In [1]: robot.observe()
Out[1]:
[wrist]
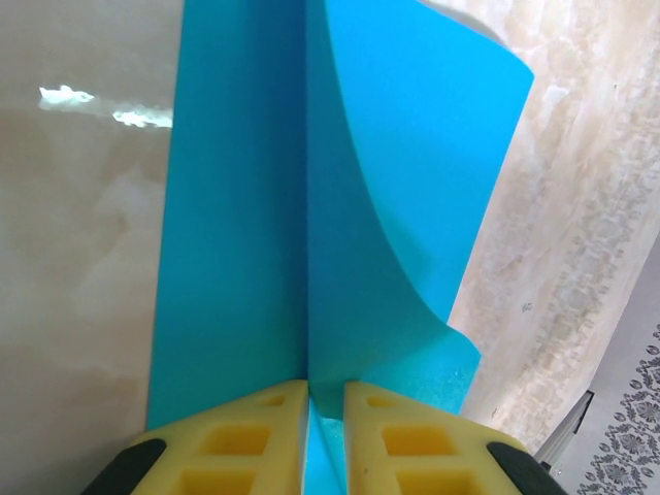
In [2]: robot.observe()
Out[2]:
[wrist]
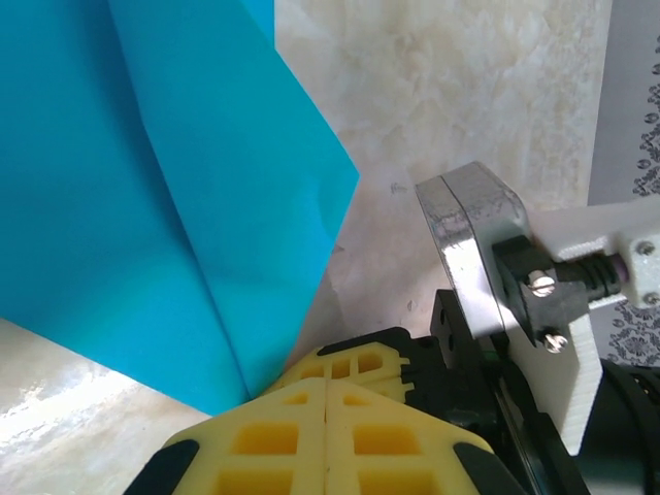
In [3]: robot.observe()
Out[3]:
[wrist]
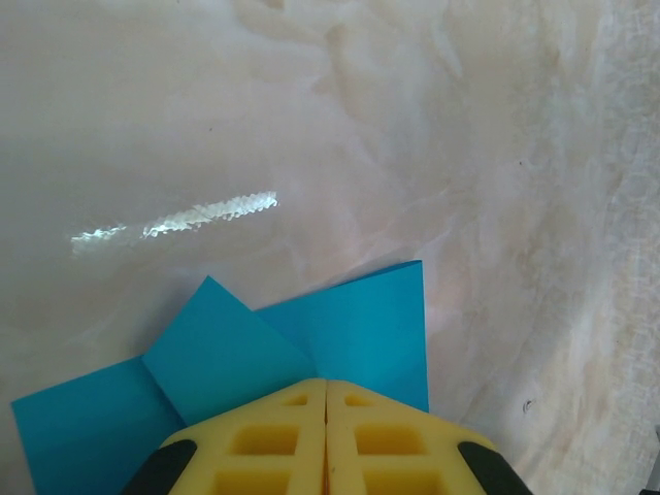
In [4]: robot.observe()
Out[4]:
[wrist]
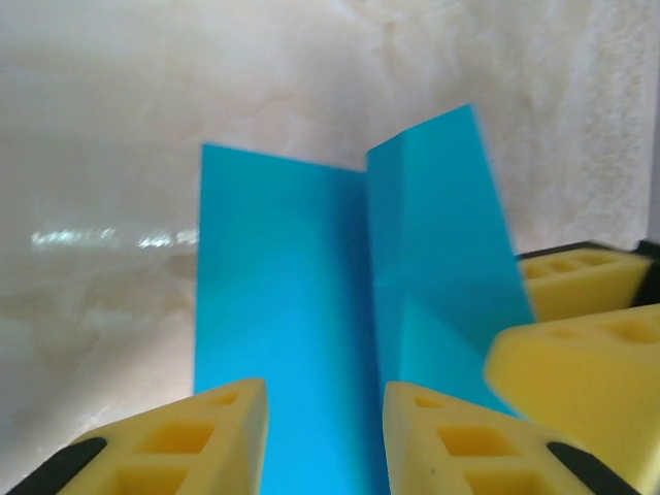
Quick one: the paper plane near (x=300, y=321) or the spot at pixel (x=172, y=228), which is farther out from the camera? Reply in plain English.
Out of the spot at pixel (x=172, y=228) and the paper plane near (x=300, y=321), the one further from the camera is the paper plane near (x=300, y=321).
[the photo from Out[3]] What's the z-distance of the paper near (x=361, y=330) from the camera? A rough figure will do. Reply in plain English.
The image puts the paper near (x=361, y=330) at a depth of 0.10 meters.
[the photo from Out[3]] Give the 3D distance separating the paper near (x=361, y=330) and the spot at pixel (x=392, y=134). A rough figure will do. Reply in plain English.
The 3D distance between the paper near (x=361, y=330) and the spot at pixel (x=392, y=134) comes to 0.05 meters.
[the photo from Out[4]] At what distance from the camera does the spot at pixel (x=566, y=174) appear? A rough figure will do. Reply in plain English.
The distance between the camera and the spot at pixel (x=566, y=174) comes out to 0.30 meters.
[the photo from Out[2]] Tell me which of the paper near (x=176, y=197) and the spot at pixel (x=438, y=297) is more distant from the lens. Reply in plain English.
Measured from the camera, the farther of the paper near (x=176, y=197) and the spot at pixel (x=438, y=297) is the spot at pixel (x=438, y=297).
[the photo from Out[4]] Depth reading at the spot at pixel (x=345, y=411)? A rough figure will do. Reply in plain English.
Seen from the camera, the spot at pixel (x=345, y=411) lies at a depth of 0.16 meters.
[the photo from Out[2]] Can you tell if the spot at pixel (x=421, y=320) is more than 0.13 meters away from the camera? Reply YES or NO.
YES
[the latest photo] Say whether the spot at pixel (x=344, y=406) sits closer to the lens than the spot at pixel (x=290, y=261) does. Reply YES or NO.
NO
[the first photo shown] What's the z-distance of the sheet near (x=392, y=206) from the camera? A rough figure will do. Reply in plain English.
The scene depth at the sheet near (x=392, y=206) is 0.09 meters.
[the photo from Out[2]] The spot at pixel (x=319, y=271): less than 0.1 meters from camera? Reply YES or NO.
NO
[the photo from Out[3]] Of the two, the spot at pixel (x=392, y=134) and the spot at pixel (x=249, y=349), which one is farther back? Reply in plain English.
Out of the spot at pixel (x=392, y=134) and the spot at pixel (x=249, y=349), the one further from the camera is the spot at pixel (x=392, y=134).
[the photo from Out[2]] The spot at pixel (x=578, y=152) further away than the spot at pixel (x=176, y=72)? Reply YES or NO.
YES
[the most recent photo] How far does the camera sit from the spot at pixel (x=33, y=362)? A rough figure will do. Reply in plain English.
The distance between the lens and the spot at pixel (x=33, y=362) is 0.09 meters.
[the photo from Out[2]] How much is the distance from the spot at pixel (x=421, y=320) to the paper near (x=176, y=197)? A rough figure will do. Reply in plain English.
The actual distance between the spot at pixel (x=421, y=320) and the paper near (x=176, y=197) is close to 0.17 meters.
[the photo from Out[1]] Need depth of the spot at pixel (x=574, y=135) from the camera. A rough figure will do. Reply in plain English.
The distance from the camera to the spot at pixel (x=574, y=135) is 0.16 meters.
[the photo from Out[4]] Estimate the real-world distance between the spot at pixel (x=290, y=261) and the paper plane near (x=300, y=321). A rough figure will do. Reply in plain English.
Going straight from the spot at pixel (x=290, y=261) to the paper plane near (x=300, y=321) covers 0.02 meters.
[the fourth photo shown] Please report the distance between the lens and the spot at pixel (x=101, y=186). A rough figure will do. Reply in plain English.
The spot at pixel (x=101, y=186) lies at roughly 0.10 meters from the camera.
